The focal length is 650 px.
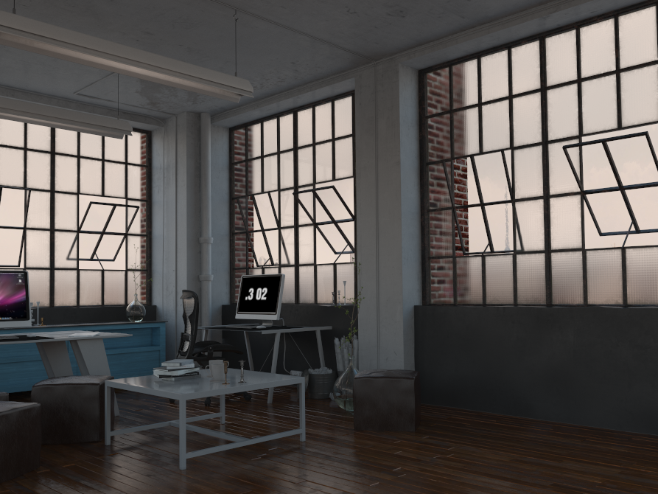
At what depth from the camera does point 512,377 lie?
17.5 feet

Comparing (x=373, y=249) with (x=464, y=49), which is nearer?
(x=464, y=49)

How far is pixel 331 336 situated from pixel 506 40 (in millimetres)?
3332

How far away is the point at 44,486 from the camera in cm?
357

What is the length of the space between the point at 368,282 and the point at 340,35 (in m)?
2.27

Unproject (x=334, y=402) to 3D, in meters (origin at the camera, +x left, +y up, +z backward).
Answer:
(-0.06, -1.47, -6.14)

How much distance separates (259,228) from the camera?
26.3ft

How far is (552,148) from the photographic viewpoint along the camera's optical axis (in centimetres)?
535

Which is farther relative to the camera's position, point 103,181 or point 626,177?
point 103,181

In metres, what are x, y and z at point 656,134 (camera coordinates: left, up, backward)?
(-15.37, 5.27, -30.40)

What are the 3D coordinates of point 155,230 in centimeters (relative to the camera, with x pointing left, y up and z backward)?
(224, 21, -848)

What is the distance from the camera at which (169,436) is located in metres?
4.78

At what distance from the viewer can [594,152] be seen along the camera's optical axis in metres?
4.84

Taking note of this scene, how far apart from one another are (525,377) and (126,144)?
18.8 feet

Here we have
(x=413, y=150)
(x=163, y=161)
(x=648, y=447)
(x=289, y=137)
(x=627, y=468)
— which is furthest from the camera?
(x=163, y=161)

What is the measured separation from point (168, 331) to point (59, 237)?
1.69 meters

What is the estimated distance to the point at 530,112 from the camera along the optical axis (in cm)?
551

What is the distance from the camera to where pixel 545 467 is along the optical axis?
374 cm

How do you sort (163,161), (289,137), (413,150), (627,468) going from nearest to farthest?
1. (627,468)
2. (413,150)
3. (289,137)
4. (163,161)

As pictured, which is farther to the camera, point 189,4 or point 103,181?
point 103,181

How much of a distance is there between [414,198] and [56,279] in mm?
4326

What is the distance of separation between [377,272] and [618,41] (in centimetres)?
280

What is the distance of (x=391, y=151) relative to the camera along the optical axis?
6.16m
